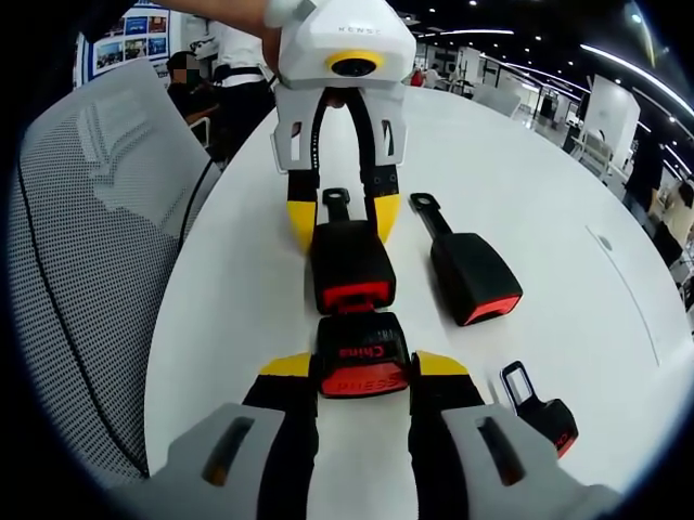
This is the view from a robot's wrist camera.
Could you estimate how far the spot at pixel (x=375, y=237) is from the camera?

around 16.9 centimetres

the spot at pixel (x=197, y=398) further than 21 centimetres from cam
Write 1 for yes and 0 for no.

0

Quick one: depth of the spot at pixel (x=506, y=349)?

around 13.7 centimetres

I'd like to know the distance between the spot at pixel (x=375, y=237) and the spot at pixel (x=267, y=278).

around 9.1 centimetres

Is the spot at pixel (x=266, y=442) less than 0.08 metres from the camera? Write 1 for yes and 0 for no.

1

